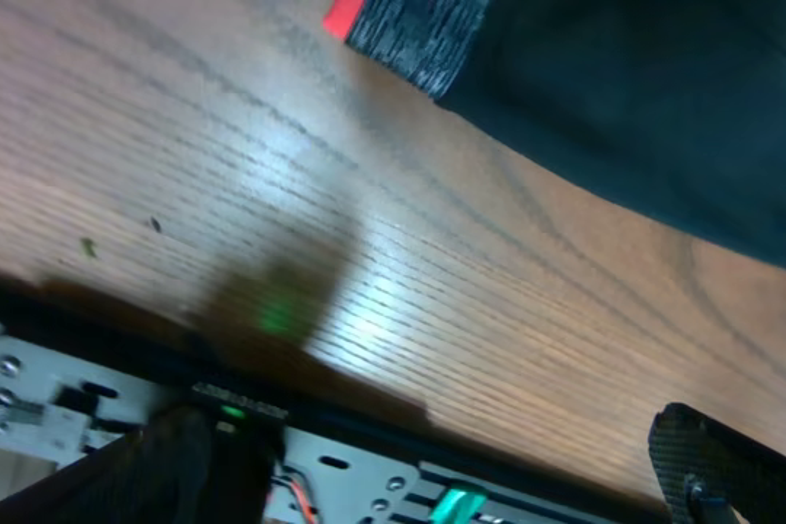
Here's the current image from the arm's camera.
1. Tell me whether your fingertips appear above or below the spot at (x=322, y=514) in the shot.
above
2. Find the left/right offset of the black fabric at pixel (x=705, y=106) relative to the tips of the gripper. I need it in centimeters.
11.0 cm right
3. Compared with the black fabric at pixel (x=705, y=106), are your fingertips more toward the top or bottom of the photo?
bottom
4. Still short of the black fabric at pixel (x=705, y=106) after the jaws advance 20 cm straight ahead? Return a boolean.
false
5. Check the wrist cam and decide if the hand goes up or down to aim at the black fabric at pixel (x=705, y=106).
up
